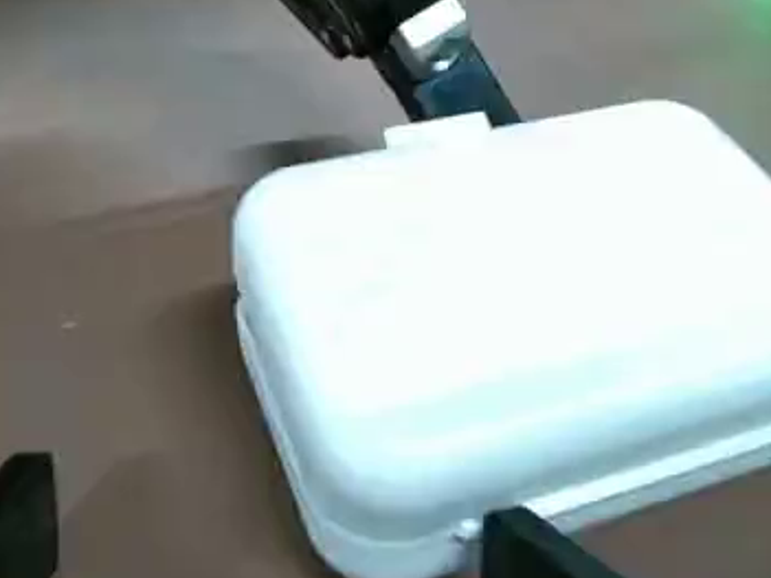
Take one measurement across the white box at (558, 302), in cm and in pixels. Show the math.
Physical size ≈ 7.6 cm
Opposite edges: (500, 129), (628, 510)
Apparent size = √((628 - 500)² + (510 - 129)²) = 402 px
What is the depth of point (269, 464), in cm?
16.7
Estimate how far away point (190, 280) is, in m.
0.21
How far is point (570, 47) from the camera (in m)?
0.33
